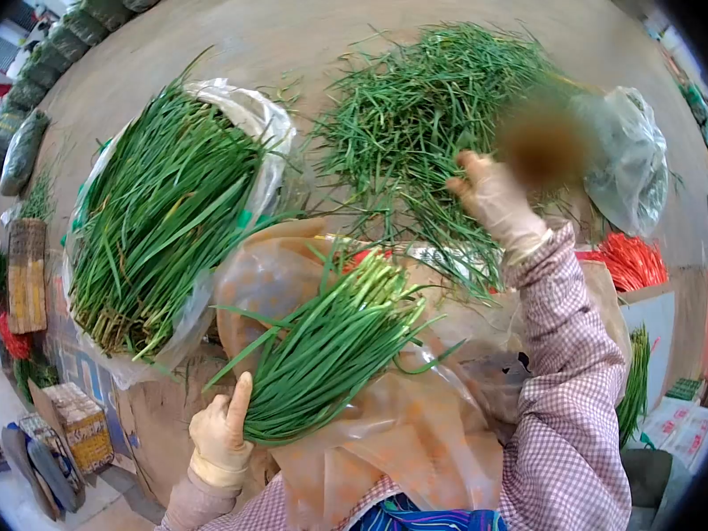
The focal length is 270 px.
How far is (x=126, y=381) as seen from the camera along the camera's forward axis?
315 millimetres

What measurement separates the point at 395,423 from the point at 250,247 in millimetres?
250

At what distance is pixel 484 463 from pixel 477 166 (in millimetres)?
320

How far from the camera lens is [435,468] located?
182mm

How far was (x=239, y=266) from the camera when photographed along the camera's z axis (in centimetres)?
27.2

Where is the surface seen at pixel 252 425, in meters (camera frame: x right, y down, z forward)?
(-0.113, 0.183, 0.254)

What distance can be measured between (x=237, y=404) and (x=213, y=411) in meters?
0.045

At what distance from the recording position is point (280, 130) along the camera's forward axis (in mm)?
409

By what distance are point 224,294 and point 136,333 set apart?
0.248m

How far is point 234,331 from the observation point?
0.265m

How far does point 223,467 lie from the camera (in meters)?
0.227

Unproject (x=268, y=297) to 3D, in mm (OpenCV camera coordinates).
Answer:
(-87, 33, 267)

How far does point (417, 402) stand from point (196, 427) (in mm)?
256

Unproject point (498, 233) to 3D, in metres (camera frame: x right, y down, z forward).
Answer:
(0.161, -0.036, 0.268)

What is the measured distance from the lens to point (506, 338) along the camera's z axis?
1.473 ft

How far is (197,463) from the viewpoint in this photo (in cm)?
23.7

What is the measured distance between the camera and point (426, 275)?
2.115 ft

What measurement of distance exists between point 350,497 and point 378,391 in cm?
13.3
